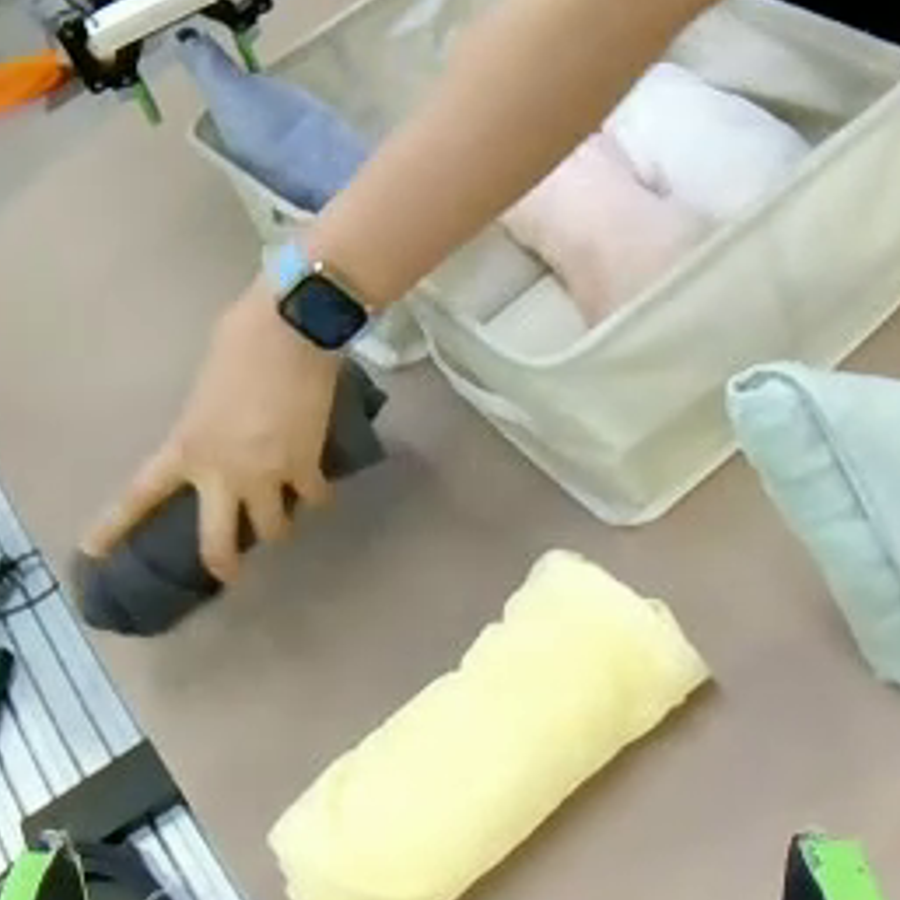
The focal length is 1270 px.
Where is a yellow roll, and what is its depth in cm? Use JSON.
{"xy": [583, 663], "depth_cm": 59.0}
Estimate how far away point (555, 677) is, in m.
0.589
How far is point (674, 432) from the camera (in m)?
0.661
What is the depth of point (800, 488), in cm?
49.2
